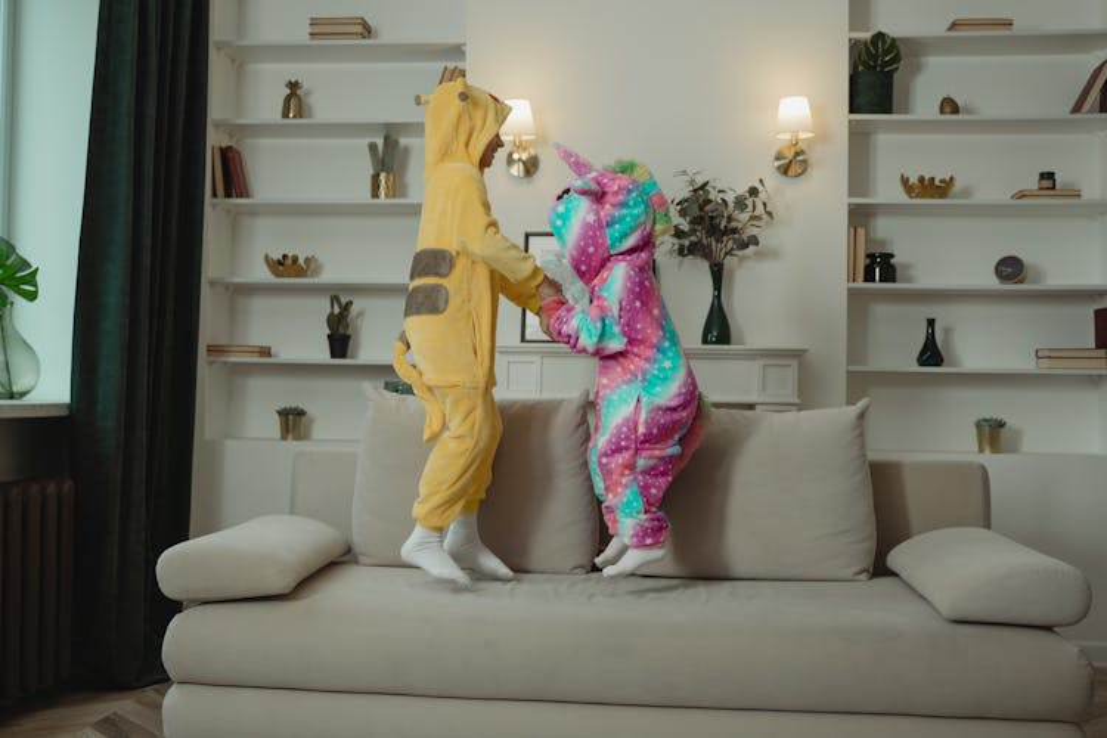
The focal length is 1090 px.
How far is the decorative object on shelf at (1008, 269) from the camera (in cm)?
463.3
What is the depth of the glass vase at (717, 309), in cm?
449.2
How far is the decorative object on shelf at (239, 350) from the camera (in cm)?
475.0
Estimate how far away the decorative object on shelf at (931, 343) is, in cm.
463.1
